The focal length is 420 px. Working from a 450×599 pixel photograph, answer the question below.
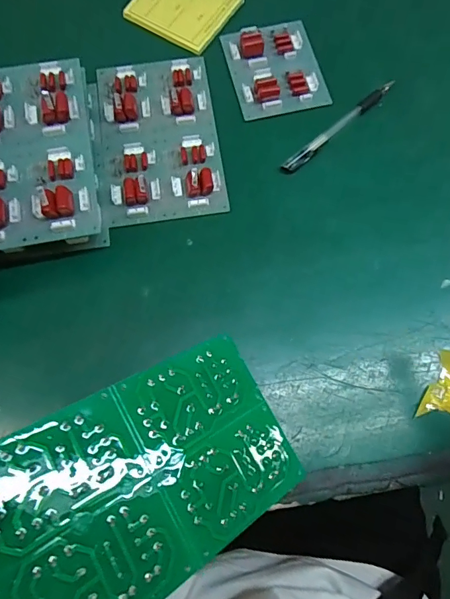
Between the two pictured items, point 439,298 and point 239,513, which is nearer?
point 239,513

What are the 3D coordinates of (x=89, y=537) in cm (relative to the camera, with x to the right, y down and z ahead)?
(-7.2, 12.6, 22.4)

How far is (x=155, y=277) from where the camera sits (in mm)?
391

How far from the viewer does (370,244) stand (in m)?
0.402

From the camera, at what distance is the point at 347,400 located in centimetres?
35.6

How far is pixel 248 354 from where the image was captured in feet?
1.206

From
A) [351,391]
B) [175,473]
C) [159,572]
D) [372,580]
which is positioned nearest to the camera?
[159,572]

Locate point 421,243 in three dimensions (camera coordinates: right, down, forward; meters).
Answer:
(0.188, -0.054, 0.404)

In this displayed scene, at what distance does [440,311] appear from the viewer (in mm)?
377

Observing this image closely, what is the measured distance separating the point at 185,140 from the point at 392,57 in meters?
0.258

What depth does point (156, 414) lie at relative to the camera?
0.267 m

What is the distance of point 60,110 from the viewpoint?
383mm

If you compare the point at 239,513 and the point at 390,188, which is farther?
the point at 390,188

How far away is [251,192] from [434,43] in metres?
0.281

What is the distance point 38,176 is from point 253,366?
0.249m

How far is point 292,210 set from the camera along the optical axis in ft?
1.345

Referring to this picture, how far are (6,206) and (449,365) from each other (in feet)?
1.309

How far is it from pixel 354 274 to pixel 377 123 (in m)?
0.167

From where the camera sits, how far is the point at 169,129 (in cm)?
43.4

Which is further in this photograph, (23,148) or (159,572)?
(23,148)

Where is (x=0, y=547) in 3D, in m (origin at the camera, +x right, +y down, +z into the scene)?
(-0.107, 0.119, 0.202)

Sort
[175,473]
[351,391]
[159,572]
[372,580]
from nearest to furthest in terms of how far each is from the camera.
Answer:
1. [159,572]
2. [175,473]
3. [351,391]
4. [372,580]

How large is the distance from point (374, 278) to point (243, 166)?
0.168 m
